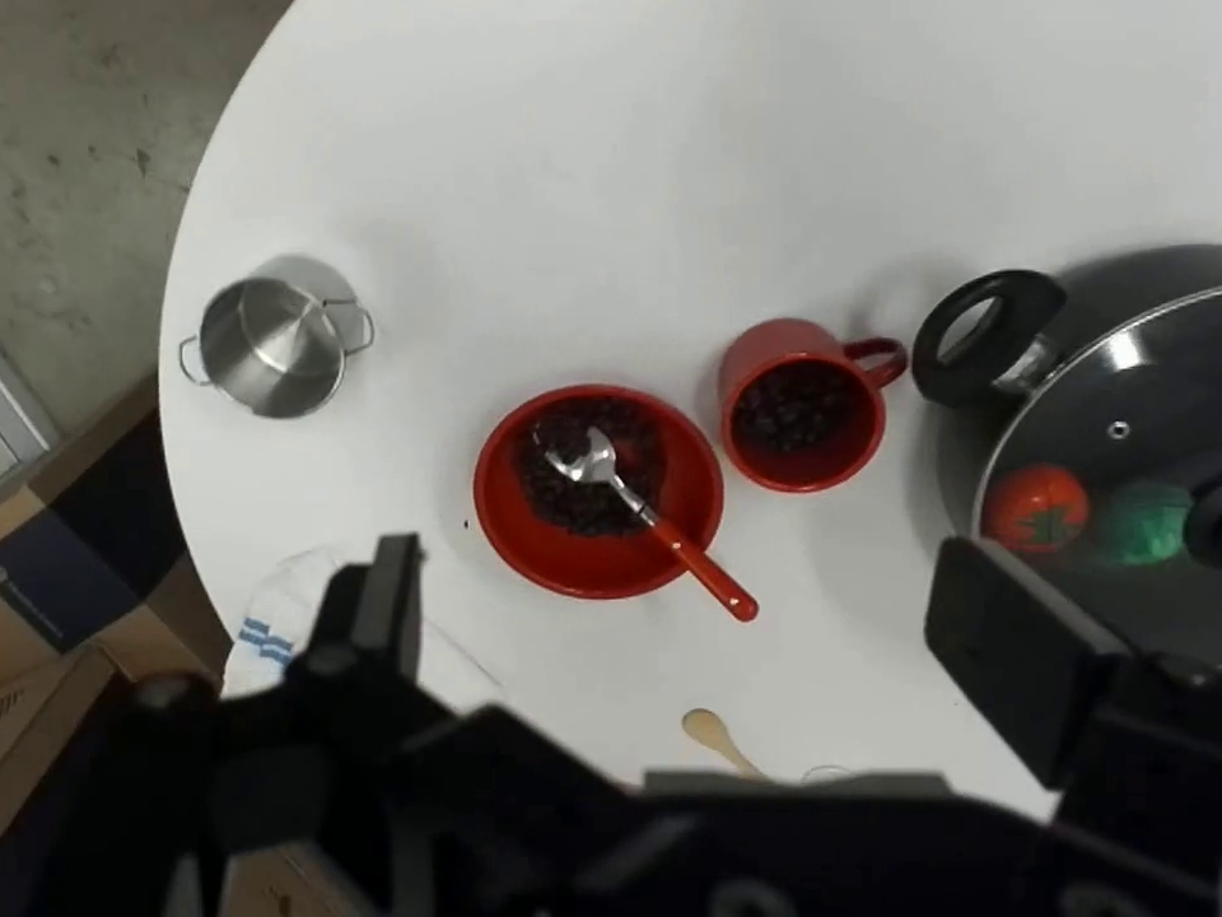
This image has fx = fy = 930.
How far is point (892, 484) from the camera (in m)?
0.641
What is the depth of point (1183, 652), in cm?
57.0
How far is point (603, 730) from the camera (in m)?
0.779
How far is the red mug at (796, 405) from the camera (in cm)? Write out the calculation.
True size ≈ 9.5 cm
Edges: (719, 389), (884, 425)
Size in the image = √((884 - 719)² + (425 - 389)²) = 169 px
Distance = focal length × true size / size in the image = 930 × 9.5 / 169 = 52.3 cm
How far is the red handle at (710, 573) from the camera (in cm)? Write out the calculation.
True size ≈ 8.8 cm
Edges: (656, 519), (754, 618)
Size in the image = √((754 - 656)² + (618 - 519)²) = 139 px
Distance = focal length × true size / size in the image = 930 × 8.8 / 139 = 58.9 cm
